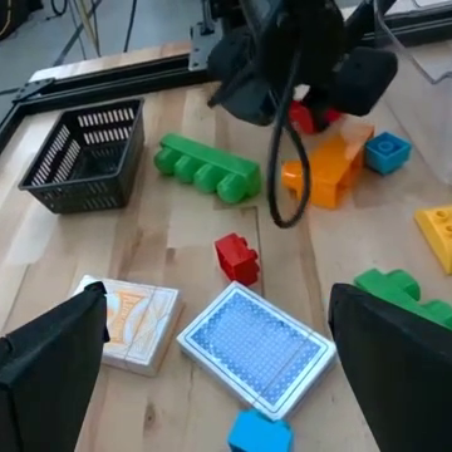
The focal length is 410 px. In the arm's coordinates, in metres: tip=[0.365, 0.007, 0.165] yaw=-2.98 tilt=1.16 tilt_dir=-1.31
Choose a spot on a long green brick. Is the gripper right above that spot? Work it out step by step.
Long green brick: pixel (206, 168)
Spot straight below the gripper: below the picture
Offset right in the picture ≈ -0.022 m
Offset up in the picture ≈ 0.270 m
Picture right, in the arm's axes = (cos(yaw), sin(yaw)) = (cos(-2.98), sin(-2.98)) = (-0.987, -0.161)
Picture up, in the arm's axes = (-sin(yaw), cos(yaw)) = (0.161, -0.987)
Move = offset right * picture right + offset up * picture up = -0.022 * (-0.987, -0.161) + 0.270 * (0.161, -0.987) = (0.065, -0.263) m
New position = tip + move = (0.365, 0.007) + (0.065, -0.263) = (0.430, -0.256) m
Distance to move = sqrt(0.065^2 + (-0.263)^2) = 0.271 m
Lined up (within 0.02 m)? 0.271 >= 0.02, so no
